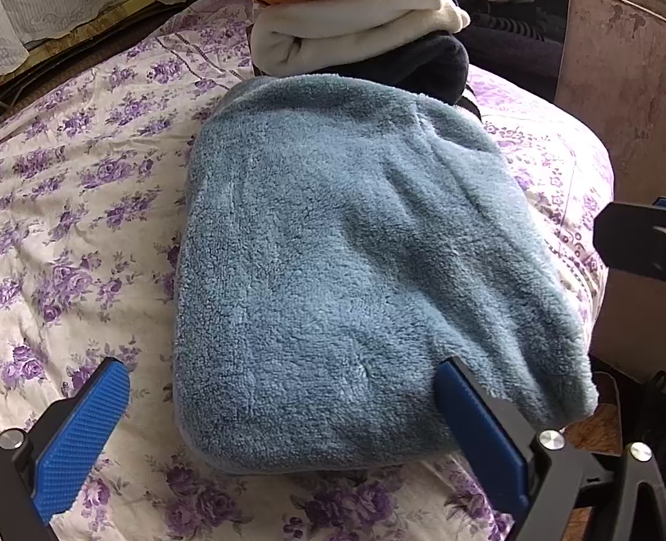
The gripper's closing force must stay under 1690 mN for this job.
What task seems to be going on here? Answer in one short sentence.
A gripper seems to be folding or handling soft fabric items on a bed.
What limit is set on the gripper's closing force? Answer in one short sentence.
The closing force must stay under 1690 mN.
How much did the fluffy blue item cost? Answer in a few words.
Can't tell from the photo.
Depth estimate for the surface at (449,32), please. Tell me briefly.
245 mm, roughly.
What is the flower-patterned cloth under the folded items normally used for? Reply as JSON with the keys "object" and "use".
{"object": "flower-patterned cloth", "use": "covering a bed"}
